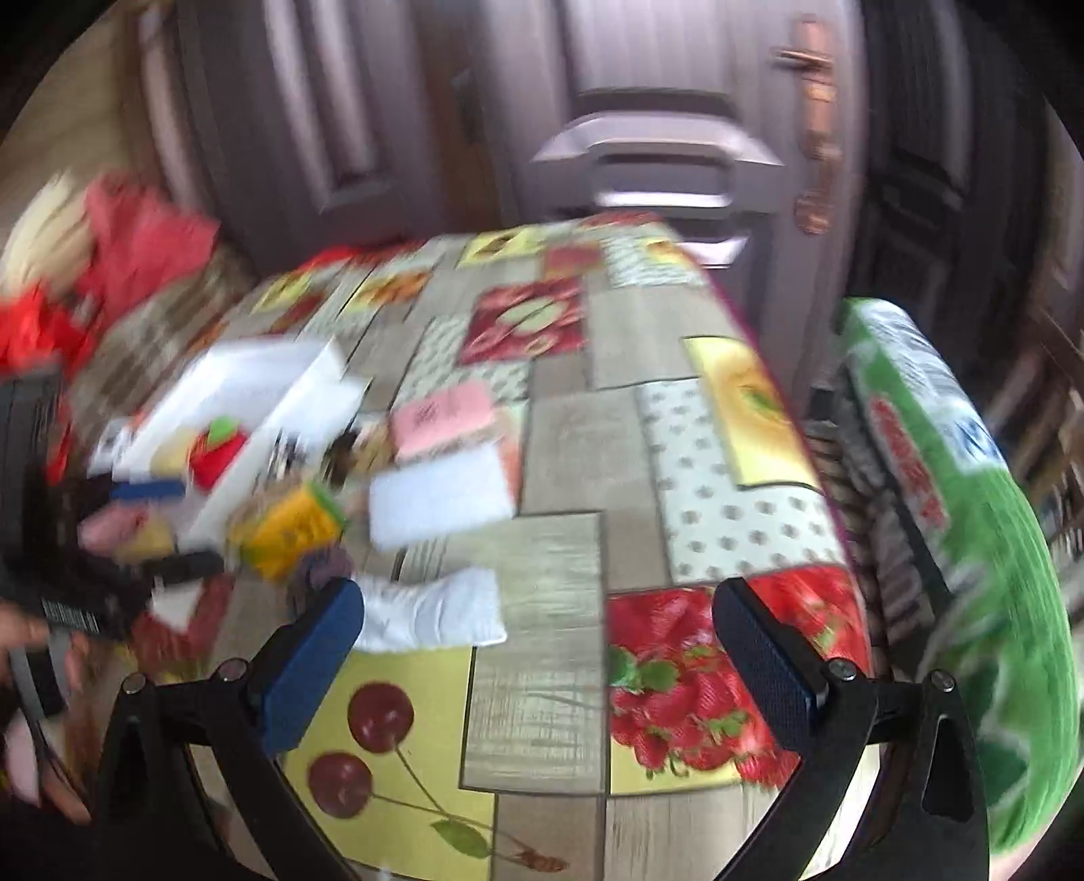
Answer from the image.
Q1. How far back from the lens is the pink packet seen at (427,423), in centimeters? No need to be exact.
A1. 28

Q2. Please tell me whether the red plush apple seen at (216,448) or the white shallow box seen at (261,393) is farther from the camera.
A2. white shallow box

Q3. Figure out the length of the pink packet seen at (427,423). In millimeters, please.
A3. 74

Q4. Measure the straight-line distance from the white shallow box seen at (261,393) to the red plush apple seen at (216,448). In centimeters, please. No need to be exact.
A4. 15

